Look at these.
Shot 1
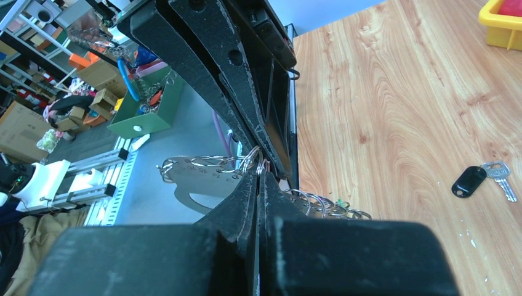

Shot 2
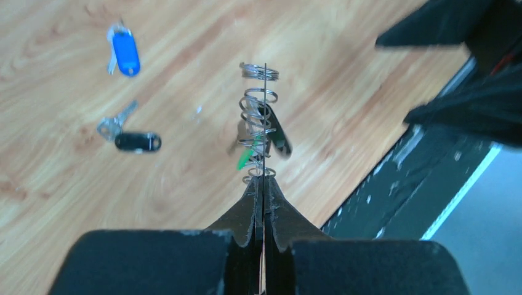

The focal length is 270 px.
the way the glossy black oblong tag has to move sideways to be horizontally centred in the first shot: left.
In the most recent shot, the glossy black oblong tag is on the left.
